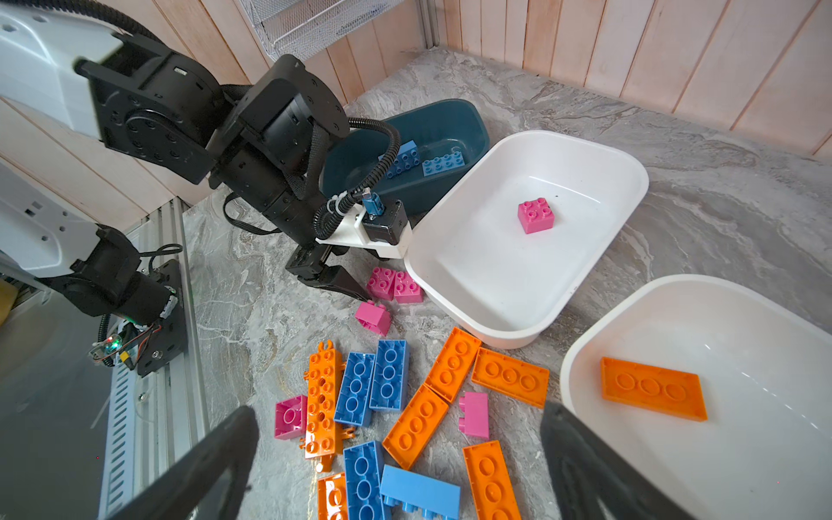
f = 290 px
1. Seen from the camera, does reaching the orange brick near (423,414) from its left put the hand between the orange lego near (665,391) and the orange brick near (423,414)?
no
2. Which direction, left or right as seen in the image, should the orange brick near (423,414) be nudged to get it closer to the orange lego near (665,391)?
right
